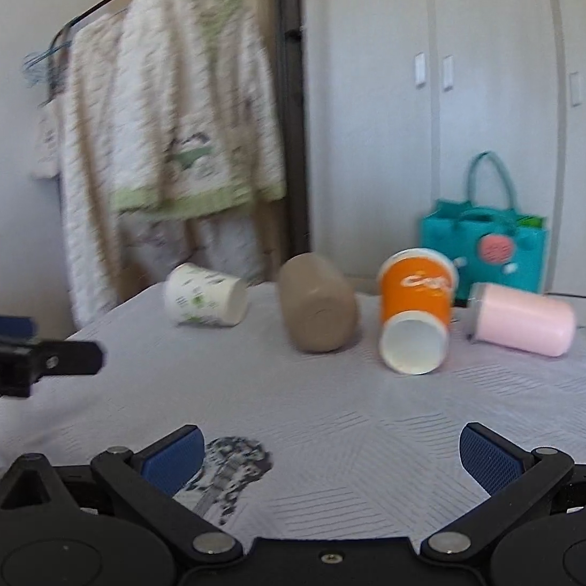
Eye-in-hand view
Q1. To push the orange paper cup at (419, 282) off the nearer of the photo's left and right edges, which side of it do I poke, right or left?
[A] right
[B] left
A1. B

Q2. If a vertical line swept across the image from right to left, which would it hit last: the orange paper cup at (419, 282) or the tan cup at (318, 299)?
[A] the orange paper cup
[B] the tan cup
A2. B

